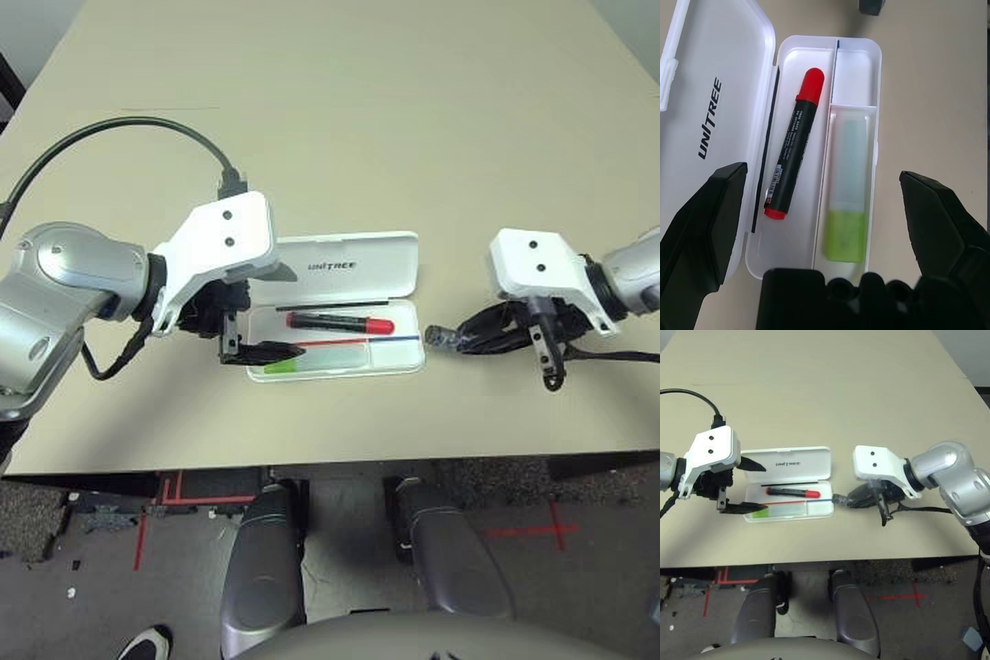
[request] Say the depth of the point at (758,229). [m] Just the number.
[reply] 0.197
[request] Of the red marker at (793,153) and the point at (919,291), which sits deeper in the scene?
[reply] red marker at (793,153)
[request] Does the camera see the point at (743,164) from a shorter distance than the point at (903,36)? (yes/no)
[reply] yes
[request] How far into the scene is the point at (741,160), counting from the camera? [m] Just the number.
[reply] 0.194
